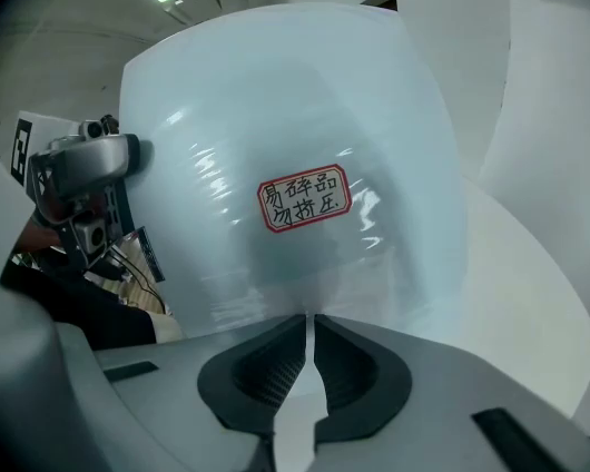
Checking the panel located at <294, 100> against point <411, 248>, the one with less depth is the panel located at <294, 100>.
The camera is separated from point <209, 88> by 80 mm.
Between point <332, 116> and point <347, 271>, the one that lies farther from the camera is point <347, 271>.
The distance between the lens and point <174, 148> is 90 mm.
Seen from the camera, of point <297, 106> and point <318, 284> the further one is point <318, 284>.
